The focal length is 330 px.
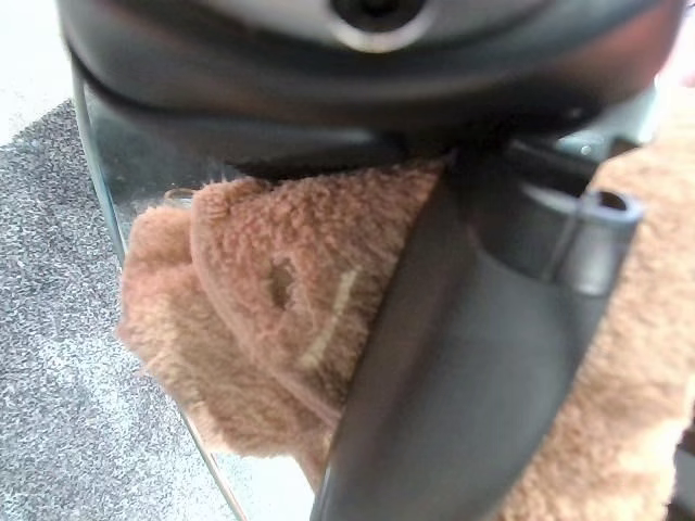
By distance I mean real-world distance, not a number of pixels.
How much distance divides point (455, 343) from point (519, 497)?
0.03 m

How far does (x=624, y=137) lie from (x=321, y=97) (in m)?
0.05

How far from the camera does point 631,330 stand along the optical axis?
0.217ft

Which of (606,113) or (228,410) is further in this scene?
(228,410)

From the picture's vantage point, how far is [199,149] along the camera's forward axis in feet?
0.21

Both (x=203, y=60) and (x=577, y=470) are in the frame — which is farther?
(x=577, y=470)

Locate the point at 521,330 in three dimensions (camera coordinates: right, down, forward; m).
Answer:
(0.029, 0.010, 0.060)

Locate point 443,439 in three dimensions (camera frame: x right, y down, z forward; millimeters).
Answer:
(15, 31, 62)

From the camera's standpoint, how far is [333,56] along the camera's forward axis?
46mm

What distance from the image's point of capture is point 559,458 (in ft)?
0.23

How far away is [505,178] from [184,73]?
0.172 ft

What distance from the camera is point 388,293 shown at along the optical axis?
69mm

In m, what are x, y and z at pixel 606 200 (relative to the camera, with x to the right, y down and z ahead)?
(0.039, -0.012, 0.053)

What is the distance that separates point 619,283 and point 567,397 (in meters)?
0.03

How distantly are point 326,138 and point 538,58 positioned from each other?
0.116ft

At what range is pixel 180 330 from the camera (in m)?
0.08

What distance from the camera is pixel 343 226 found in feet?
0.22

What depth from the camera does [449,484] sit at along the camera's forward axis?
0.06 metres

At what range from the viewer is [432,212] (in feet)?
0.20

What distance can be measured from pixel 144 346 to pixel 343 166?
6.8cm
